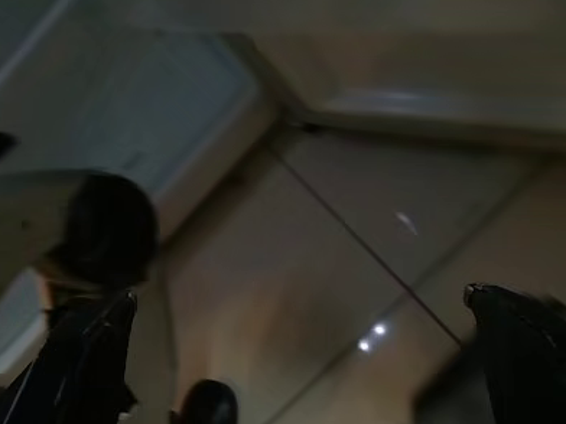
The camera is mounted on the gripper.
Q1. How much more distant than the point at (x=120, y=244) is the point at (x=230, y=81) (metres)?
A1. It's 0.253 m deeper.

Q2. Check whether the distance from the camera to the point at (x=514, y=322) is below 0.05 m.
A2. Nope.

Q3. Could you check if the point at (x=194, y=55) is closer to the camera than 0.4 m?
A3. Nope.

